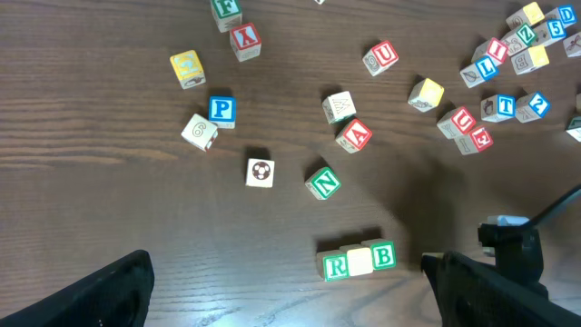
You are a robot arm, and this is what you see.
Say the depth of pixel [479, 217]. 42.0 cm, roughly.
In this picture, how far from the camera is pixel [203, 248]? It's roughly 34.7 cm from the lens.
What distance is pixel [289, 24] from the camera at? It's roughly 40.3 cm from the lens.
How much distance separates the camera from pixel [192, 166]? It's roughly 35.6 cm from the lens.
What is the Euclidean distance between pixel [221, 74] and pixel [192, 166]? Close to 12.3 cm.
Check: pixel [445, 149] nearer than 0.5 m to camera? Yes.
